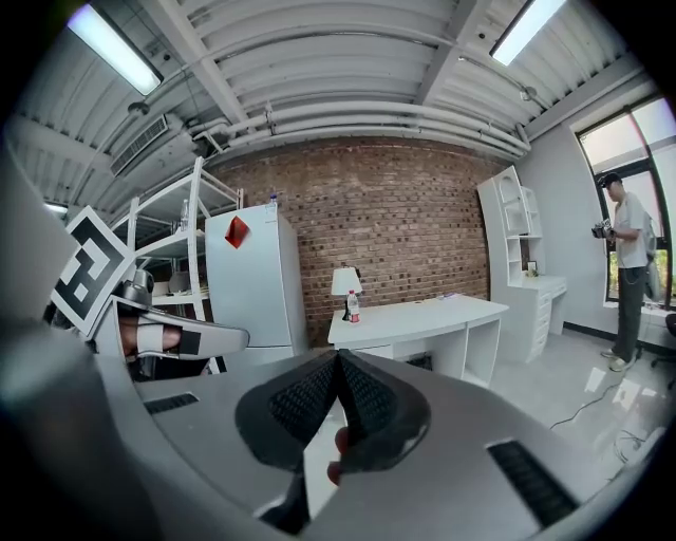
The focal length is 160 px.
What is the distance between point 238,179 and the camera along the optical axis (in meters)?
1.43

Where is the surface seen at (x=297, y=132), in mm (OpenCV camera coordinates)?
(-407, -1342, 1226)

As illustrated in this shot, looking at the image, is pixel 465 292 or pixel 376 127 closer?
pixel 376 127

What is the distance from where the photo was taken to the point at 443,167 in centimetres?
142.7

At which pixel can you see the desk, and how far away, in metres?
(423, 312), 1.008 metres

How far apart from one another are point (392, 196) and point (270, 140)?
134.5cm

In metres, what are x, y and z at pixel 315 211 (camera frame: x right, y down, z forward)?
(-0.228, -0.561, 1.434)

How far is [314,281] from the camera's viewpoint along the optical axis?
144.8cm

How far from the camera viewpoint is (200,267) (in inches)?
53.34

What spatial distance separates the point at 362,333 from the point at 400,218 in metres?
1.14

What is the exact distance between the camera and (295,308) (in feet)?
3.52

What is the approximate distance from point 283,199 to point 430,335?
1.62 m

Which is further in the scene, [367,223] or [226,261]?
[367,223]

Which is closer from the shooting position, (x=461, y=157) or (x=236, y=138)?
(x=236, y=138)

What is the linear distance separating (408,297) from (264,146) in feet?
7.23

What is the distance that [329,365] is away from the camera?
9.3 centimetres

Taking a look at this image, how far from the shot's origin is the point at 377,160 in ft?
4.68

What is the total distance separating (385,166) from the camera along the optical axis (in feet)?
4.68
